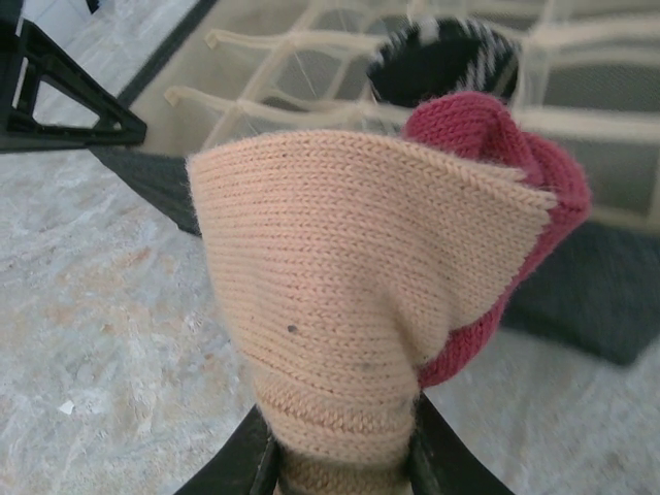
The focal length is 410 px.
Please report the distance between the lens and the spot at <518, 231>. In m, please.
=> 0.08
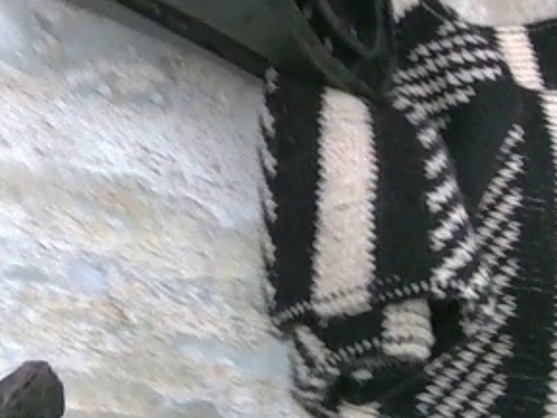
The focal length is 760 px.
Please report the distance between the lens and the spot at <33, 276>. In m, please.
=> 0.15
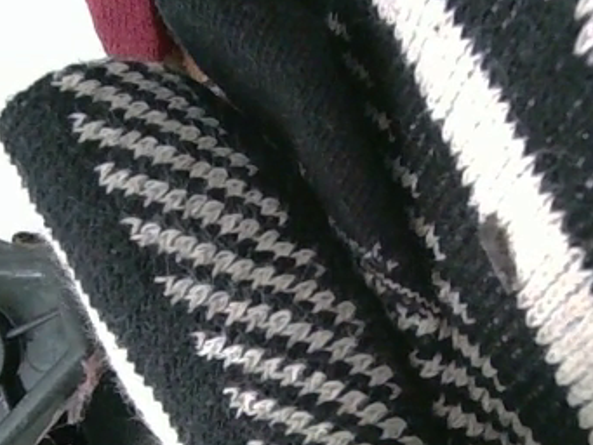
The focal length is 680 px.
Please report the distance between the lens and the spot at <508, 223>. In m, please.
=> 0.07
